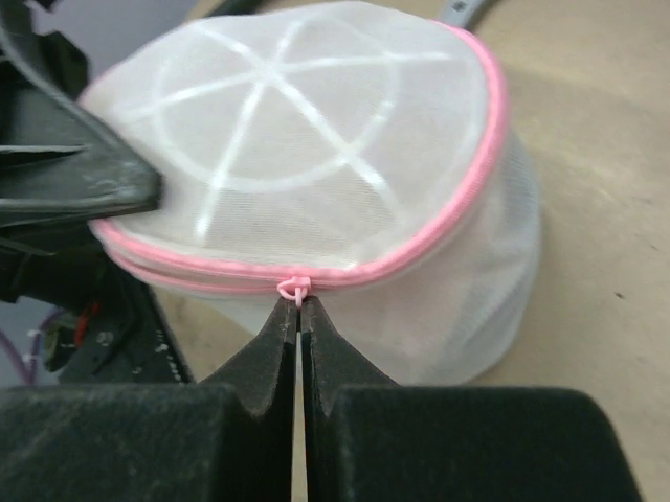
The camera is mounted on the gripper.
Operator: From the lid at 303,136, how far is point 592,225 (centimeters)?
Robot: 15 cm
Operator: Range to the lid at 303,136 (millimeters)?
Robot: Around 153 mm.
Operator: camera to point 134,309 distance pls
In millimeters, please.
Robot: Close to 388 mm.
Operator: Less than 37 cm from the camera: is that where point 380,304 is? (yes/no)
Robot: yes
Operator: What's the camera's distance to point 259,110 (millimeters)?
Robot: The depth is 156 mm.
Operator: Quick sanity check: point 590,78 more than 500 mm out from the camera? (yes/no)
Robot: no
